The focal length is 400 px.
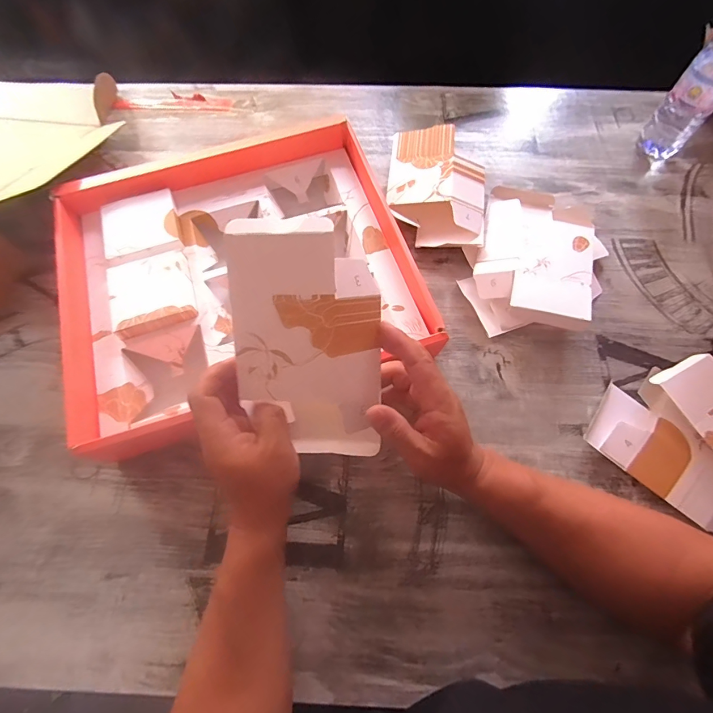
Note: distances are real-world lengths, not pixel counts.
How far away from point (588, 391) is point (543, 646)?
0.842ft

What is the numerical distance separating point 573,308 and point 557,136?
0.328 m

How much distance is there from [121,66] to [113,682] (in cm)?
181.5

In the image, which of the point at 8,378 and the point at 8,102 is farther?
the point at 8,102

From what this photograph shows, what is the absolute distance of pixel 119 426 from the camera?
1.287ft

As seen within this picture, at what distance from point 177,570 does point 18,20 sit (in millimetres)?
1873

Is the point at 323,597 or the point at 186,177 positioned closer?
the point at 323,597

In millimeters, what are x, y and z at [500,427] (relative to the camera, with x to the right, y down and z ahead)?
(157, 78, 434)

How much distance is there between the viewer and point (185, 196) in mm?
515

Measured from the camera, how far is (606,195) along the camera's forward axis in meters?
0.548

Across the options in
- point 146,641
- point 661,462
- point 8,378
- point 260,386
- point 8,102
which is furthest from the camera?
point 8,102

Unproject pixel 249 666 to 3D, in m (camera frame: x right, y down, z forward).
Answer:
(-0.080, 0.231, 0.296)

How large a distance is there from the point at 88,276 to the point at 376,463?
398 mm

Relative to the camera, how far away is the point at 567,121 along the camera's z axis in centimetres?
60.4

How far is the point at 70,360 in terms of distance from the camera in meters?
0.403

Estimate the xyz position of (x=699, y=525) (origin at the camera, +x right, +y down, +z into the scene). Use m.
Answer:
(0.333, 0.164, 0.385)

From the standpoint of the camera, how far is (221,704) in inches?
11.11

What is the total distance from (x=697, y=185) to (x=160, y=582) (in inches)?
32.44

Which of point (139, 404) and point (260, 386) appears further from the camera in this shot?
point (139, 404)

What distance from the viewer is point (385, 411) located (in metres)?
0.313

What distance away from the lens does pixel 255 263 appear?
305mm

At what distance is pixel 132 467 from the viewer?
0.419m

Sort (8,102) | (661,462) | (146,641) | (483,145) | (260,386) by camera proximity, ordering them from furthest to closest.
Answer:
(8,102) → (483,145) → (661,462) → (146,641) → (260,386)
